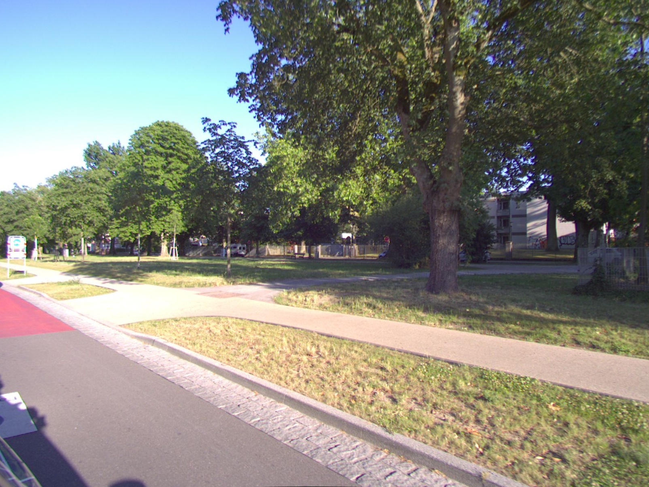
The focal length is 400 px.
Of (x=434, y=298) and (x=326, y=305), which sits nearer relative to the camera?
(x=434, y=298)

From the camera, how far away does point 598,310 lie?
7053 millimetres

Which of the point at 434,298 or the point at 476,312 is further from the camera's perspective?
the point at 434,298

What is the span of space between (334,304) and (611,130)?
6680 millimetres

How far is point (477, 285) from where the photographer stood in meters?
11.7

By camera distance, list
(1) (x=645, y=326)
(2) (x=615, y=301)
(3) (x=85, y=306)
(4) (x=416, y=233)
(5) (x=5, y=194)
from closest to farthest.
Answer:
(1) (x=645, y=326) → (2) (x=615, y=301) → (3) (x=85, y=306) → (4) (x=416, y=233) → (5) (x=5, y=194)

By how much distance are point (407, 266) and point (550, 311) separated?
15560mm

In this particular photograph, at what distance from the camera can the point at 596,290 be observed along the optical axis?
9.31 m

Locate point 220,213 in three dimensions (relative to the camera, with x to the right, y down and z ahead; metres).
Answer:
(-4.36, -1.22, 16.89)

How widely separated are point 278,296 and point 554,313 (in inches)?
264

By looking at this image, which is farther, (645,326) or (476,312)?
(476,312)

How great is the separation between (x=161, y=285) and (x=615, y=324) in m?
14.3

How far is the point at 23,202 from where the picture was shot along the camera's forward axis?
49.9 meters

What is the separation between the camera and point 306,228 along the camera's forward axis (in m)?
43.1

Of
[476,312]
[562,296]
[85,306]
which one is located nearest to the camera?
[476,312]

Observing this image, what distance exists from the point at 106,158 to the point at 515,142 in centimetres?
8288

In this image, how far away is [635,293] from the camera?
8.81m

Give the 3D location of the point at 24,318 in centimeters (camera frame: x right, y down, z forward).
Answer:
(-646, 157, 856)

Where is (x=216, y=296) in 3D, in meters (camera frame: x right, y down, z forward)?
(-3.14, 1.50, 11.67)

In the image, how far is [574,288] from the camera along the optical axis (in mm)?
10387

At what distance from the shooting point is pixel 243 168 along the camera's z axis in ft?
51.7

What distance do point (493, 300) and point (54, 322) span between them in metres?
8.94

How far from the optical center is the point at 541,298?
861cm
